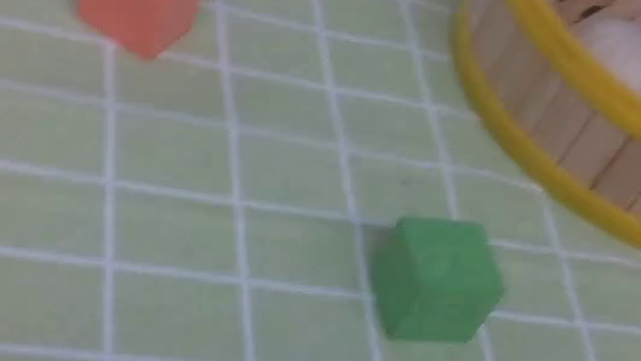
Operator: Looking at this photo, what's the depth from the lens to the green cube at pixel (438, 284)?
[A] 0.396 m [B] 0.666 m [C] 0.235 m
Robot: A
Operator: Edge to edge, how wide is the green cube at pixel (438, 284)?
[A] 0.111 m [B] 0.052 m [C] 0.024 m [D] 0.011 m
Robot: B
